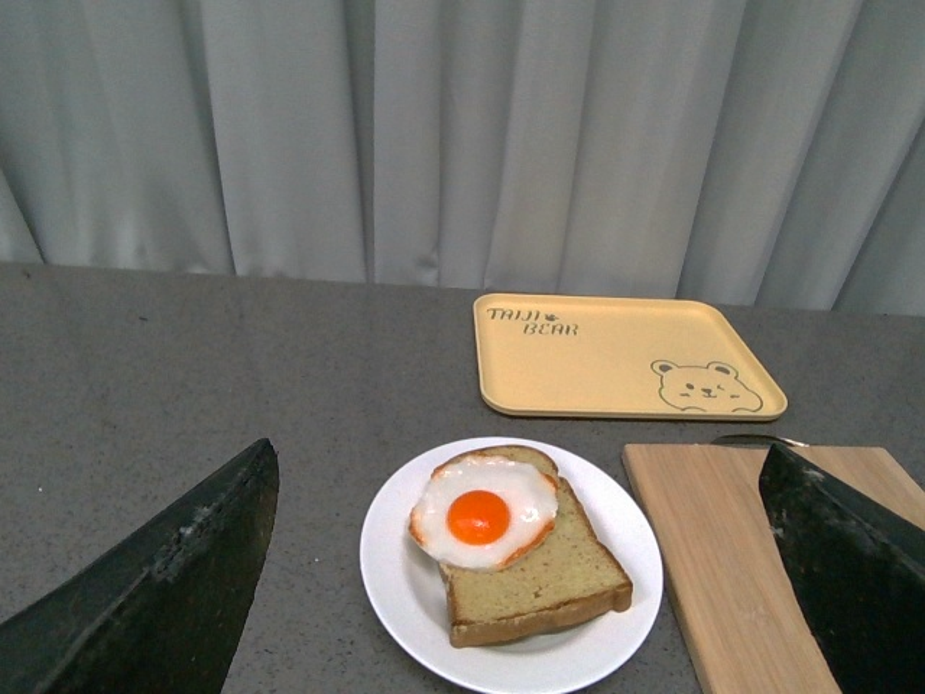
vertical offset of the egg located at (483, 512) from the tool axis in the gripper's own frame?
Down: 203 mm.
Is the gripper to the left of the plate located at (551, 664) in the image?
Yep.
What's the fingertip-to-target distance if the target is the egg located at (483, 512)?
278 mm.
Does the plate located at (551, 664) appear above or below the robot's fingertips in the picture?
Below.
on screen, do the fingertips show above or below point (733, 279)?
Below.
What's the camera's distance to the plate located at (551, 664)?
322 mm.
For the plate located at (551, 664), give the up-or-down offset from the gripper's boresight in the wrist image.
Down: 244 mm.
